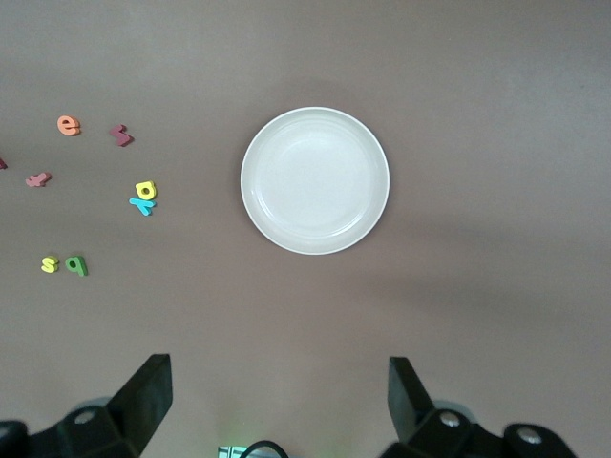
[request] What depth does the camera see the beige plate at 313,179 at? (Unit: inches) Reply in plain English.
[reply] Measured from the camera, the beige plate at 313,179 is 20.2 inches away.
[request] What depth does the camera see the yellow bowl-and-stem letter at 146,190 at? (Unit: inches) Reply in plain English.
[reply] Measured from the camera, the yellow bowl-and-stem letter at 146,190 is 21.0 inches away.
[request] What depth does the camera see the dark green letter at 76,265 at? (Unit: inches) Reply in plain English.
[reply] Measured from the camera, the dark green letter at 76,265 is 22.2 inches away.
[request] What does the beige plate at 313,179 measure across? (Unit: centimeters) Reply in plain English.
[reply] In reality, the beige plate at 313,179 is 20.0 centimeters wide.
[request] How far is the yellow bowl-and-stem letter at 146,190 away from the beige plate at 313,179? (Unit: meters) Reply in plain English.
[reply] distance from the yellow bowl-and-stem letter at 146,190 to the beige plate at 313,179 is roughly 0.243 meters
